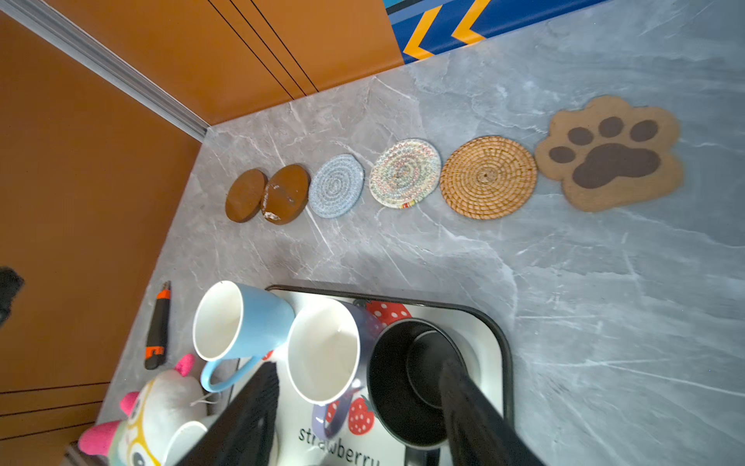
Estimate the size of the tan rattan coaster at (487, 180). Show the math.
Actual span ≈ 10.6 cm
Edge pixels: (488, 136), (488, 219)
Span in pixels = 219 − 136 = 83 px
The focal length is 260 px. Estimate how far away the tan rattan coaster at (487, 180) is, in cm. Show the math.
Distance from the camera = focal length × actual span / span in pixels = 260 × 10.6 / 83 = 33.2 cm
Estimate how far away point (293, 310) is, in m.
0.387
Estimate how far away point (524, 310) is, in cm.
26.3
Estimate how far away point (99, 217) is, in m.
0.567
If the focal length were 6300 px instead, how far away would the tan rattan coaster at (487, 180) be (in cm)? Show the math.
Distance from the camera = focal length × actual span / span in pixels = 6300 × 10.6 / 83 = 804.6 cm
